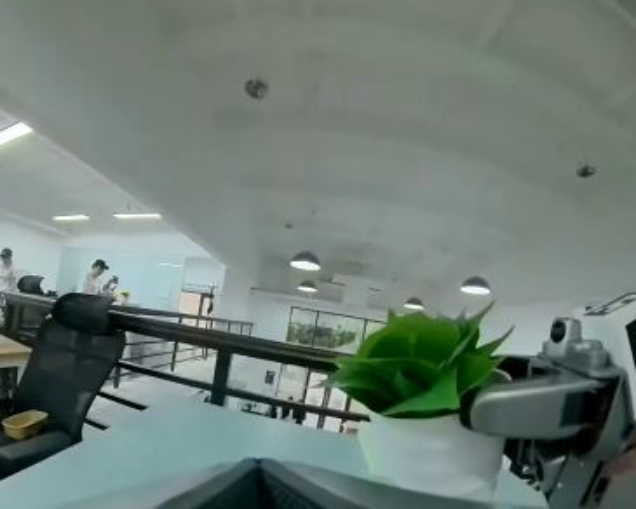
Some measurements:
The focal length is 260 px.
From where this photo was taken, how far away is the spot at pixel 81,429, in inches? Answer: The spot at pixel 81,429 sits about 21.1 in away.
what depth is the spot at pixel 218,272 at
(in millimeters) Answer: Maybe 5566 mm.
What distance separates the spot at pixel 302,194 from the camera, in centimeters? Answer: About 505.6 cm from the camera.
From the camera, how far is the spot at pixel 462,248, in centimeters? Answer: Maybe 569.0 cm.
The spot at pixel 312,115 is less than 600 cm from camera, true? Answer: Yes.
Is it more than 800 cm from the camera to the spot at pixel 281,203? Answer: No.
